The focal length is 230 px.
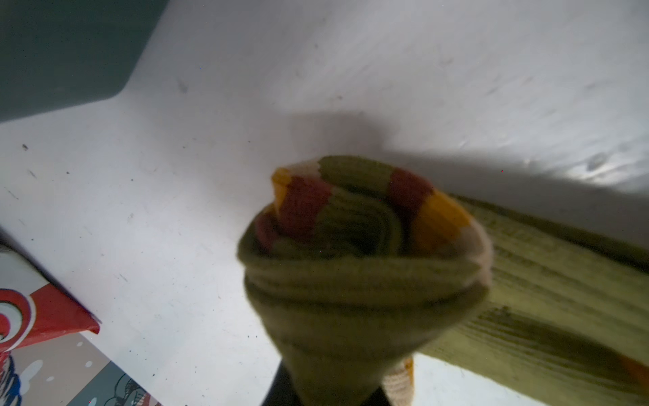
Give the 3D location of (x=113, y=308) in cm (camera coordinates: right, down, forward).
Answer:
(-22.3, 11.0, 24.2)

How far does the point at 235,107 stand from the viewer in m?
0.083

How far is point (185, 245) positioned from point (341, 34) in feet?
0.439

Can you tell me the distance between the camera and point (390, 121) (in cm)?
6.8

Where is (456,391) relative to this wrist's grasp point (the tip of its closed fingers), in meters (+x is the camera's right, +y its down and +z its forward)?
(0.070, 0.043, 0.024)

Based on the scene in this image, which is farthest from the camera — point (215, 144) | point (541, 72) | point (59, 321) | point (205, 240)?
point (59, 321)

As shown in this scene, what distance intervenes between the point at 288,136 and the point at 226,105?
0.085ft

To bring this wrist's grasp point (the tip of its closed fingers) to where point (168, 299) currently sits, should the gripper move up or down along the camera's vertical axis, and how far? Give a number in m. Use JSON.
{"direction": "down", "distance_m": 0.026}

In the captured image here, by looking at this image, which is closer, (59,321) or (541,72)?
(541,72)

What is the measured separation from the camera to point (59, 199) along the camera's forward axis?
165 millimetres

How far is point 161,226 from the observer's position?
0.449 feet

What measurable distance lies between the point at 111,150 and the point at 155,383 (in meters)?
0.370

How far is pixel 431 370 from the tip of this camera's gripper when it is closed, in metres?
0.069

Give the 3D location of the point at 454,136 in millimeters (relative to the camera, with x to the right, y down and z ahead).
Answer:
(37, -16, 64)

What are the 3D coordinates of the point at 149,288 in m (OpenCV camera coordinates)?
(-0.141, 0.069, 0.185)

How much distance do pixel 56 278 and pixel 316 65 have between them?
37.9 cm

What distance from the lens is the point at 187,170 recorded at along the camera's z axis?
0.351ft

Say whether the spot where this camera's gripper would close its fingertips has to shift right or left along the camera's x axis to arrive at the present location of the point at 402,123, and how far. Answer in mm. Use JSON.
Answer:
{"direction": "right", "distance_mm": 24}

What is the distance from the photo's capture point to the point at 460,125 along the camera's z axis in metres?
0.063

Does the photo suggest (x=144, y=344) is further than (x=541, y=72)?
Yes

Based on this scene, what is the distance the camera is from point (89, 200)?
0.151m

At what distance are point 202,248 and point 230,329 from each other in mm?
75

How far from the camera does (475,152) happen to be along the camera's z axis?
0.065m

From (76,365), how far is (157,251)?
444 millimetres

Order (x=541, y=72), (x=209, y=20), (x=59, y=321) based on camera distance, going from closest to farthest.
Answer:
(x=541, y=72), (x=209, y=20), (x=59, y=321)

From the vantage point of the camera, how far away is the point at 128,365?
0.338m

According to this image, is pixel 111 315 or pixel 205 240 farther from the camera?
pixel 111 315
